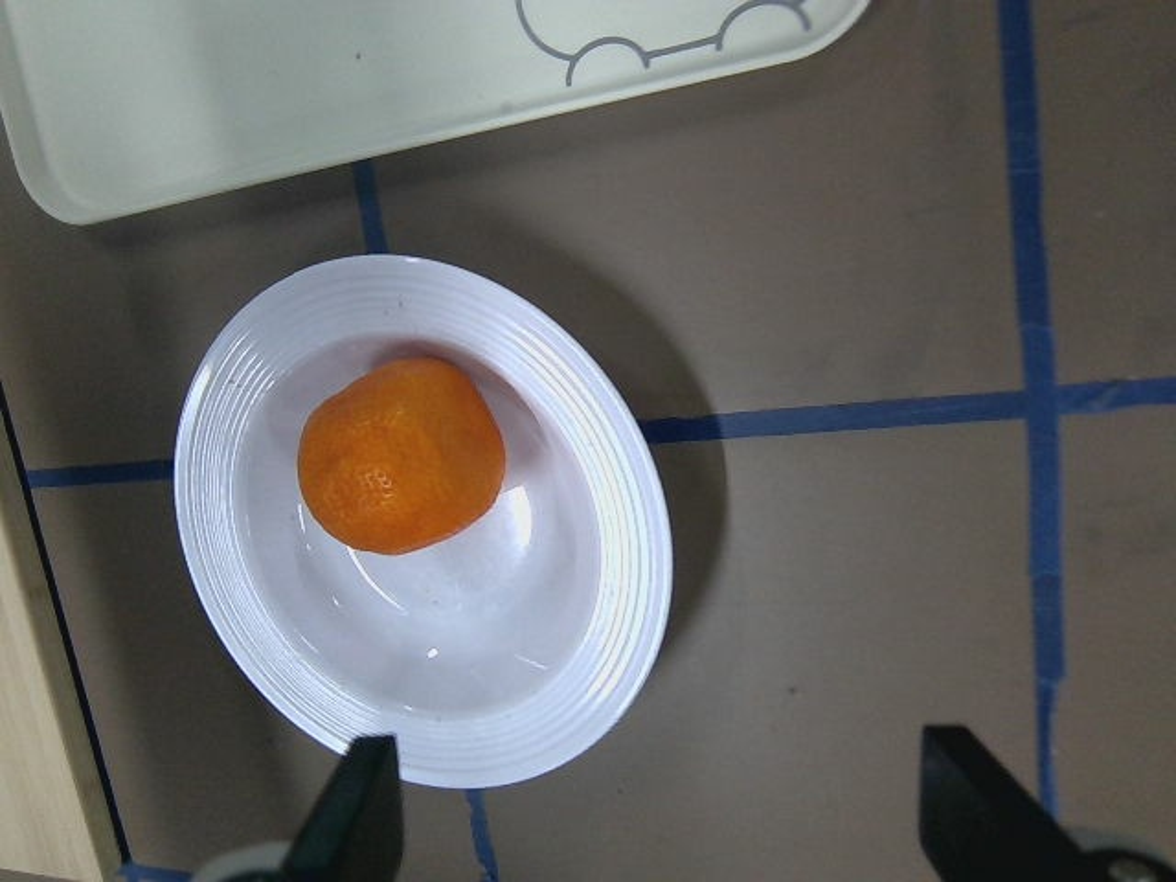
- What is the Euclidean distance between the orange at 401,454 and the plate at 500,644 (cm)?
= 11.3
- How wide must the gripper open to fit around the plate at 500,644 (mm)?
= 223
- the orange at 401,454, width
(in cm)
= 7.5
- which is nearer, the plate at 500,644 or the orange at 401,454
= orange
